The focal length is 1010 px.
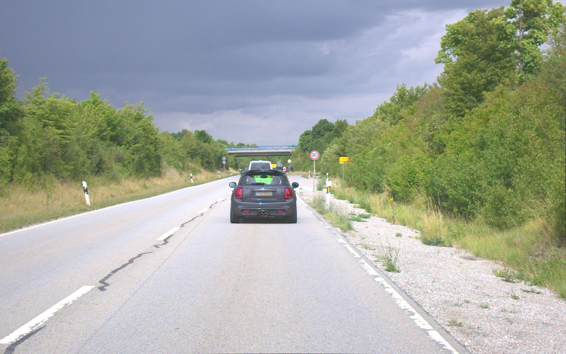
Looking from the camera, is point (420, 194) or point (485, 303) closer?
point (485, 303)

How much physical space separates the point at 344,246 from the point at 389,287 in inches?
252

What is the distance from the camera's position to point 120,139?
7866cm

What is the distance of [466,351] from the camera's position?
331 inches

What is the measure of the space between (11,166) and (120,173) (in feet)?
83.5

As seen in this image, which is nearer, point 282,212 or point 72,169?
point 282,212

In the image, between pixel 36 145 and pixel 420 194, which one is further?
pixel 36 145

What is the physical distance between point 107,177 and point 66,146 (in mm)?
11593

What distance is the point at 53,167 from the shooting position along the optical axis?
5018 centimetres

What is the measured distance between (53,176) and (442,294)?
35407 millimetres

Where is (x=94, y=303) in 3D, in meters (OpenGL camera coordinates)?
(-2.06, -1.42, -11.16)

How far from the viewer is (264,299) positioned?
38.1ft

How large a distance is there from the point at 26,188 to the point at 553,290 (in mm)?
31360

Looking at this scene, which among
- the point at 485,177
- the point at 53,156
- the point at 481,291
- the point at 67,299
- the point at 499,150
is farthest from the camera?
the point at 53,156

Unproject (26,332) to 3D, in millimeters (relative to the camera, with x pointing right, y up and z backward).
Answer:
(-2347, -1449, -9297)

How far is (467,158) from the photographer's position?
31175 millimetres

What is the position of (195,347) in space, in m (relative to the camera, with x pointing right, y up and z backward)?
(-0.73, -1.46, -8.51)

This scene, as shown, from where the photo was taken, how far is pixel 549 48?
40.1 m

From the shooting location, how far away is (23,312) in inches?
416

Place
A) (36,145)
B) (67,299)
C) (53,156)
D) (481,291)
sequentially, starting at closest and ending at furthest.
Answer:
1. (67,299)
2. (481,291)
3. (36,145)
4. (53,156)

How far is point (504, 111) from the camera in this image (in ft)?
110

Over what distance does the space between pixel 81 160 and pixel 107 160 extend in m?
5.88

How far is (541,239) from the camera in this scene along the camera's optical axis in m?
19.3
